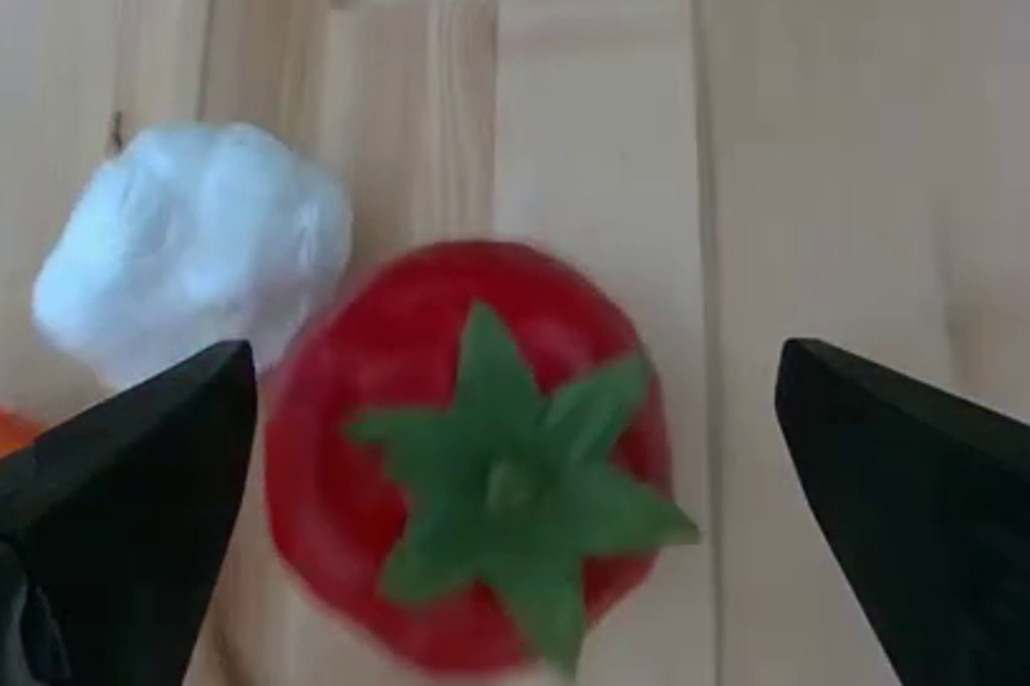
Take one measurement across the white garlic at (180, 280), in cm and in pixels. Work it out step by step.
True span ≈ 5.7 cm
Edges: (109, 385), (277, 139)
Span in the image = √((277 - 109)² + (385 - 139)²) = 298 px
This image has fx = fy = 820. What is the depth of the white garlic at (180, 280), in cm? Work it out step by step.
Depth = focal length × true span / span in the image = 820 × 5.7 / 298 = 15.7 cm
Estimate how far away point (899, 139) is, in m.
0.159
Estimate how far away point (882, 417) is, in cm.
8.5
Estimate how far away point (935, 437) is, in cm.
7.7
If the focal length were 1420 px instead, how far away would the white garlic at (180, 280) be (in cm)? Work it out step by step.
Depth = focal length × true span / span in the image = 1420 × 5.7 / 298 = 27.2 cm
